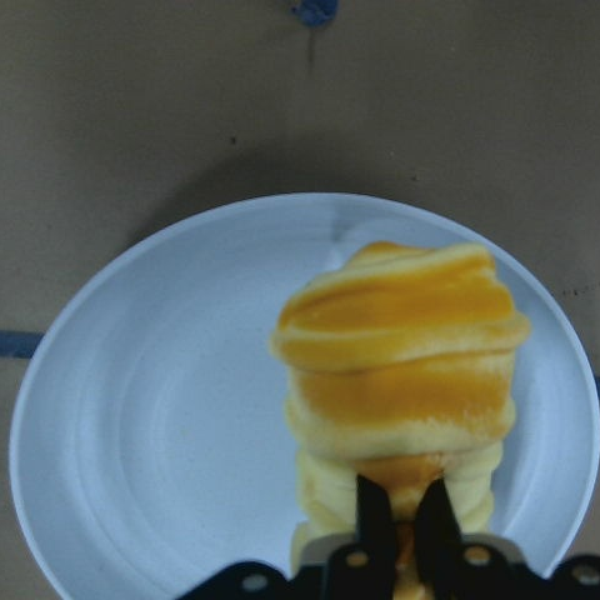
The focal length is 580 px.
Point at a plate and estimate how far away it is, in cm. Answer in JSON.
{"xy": [153, 444], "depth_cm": 21.3}
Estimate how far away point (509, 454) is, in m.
0.227
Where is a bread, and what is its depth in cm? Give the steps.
Pixel: (398, 343)
Opposite edges: (286, 420), (513, 420)
Span in pixels = 513 - 286 = 227 px
Physical span ≈ 5.6 cm
Depth = focal length * physical span / span in pixels = 580 * 5.6 / 227 = 14.3 cm
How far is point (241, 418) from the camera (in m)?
0.214
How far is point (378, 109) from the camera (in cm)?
18.8
